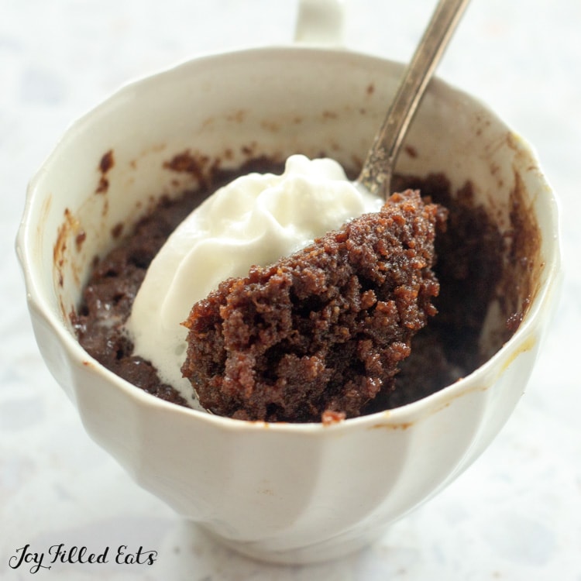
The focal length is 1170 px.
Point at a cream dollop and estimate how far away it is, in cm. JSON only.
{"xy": [235, 248], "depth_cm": 20.2}
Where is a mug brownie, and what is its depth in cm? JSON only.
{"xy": [316, 310], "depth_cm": 19.2}
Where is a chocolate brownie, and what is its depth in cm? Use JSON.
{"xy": [319, 320], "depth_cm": 19.0}
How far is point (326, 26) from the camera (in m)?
0.233
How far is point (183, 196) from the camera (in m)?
0.243
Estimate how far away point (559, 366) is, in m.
0.244
